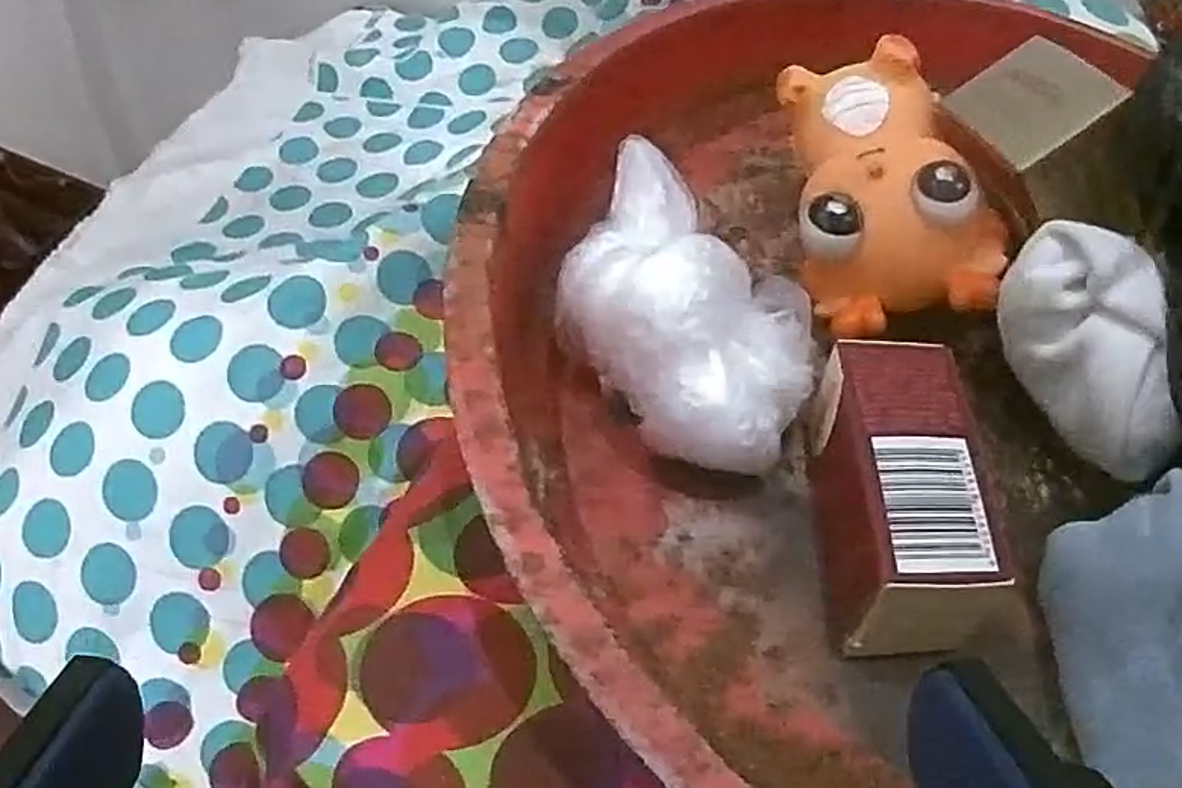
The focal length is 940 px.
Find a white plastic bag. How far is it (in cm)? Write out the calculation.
Position in the image: (700, 350)
Endpoints: (589, 233), (784, 428)
Apparent size = √((784 − 589)² + (428 − 233)²) = 276 px
Physical size ≈ 6.1 cm
Depth = focal length × physical size ÷ apparent size = 940 × 6.1 ÷ 276 = 20.8 cm
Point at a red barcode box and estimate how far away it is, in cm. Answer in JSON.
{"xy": [911, 529], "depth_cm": 16.5}
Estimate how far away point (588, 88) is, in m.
0.25
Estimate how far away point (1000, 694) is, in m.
0.09
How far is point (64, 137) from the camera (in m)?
1.08
